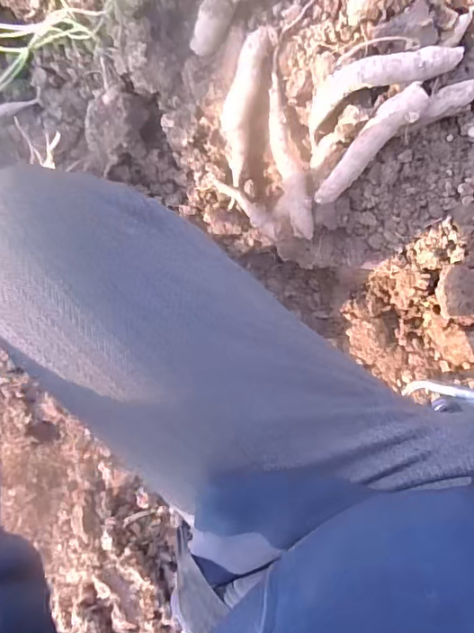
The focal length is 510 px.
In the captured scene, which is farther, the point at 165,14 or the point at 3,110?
the point at 3,110

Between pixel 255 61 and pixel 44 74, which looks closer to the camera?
pixel 255 61

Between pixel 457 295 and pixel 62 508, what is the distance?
0.611 meters

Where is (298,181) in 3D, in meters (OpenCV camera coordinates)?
(0.082, -0.179, 0.661)

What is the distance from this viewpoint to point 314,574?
212 mm

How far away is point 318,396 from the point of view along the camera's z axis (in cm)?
39.9

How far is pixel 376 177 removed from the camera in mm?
651

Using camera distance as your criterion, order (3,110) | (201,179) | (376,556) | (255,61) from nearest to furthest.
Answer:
(376,556)
(255,61)
(201,179)
(3,110)

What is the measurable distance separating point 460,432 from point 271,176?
1.585 feet

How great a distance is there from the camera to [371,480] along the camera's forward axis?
37.7 centimetres

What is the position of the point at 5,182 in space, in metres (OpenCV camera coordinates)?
(-0.138, -0.082, 0.319)

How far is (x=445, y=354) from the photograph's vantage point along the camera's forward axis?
0.757 m

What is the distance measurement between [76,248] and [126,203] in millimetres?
66

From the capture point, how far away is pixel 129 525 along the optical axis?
28.01 inches

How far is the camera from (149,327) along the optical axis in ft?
1.103

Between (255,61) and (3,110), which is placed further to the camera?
(3,110)

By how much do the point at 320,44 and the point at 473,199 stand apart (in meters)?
0.286

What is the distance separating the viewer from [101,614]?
0.707 metres

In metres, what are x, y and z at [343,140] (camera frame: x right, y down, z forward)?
(0.135, -0.223, 0.621)

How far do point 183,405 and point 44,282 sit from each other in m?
0.119

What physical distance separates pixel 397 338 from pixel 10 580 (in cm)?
61.1

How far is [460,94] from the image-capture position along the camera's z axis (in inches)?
23.44

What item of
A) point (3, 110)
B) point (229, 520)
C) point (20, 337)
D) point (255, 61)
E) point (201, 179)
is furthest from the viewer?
point (3, 110)
